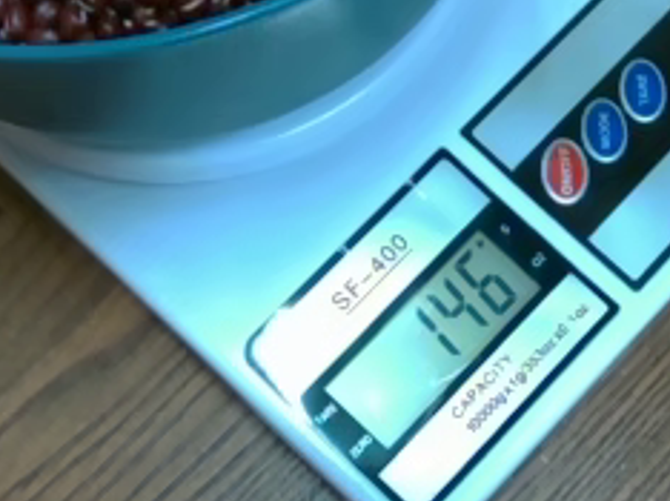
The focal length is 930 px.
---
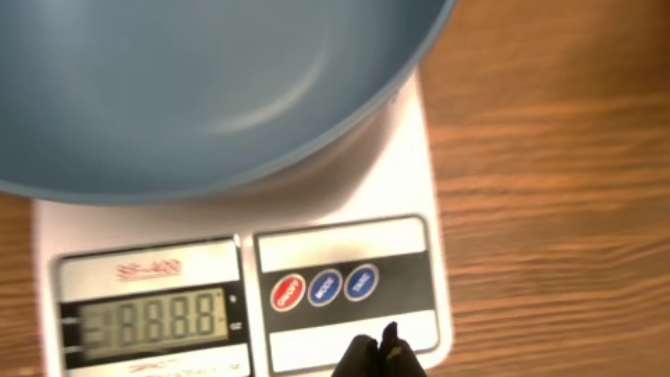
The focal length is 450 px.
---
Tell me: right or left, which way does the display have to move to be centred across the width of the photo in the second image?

right

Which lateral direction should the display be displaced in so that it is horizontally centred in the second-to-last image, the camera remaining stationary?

left

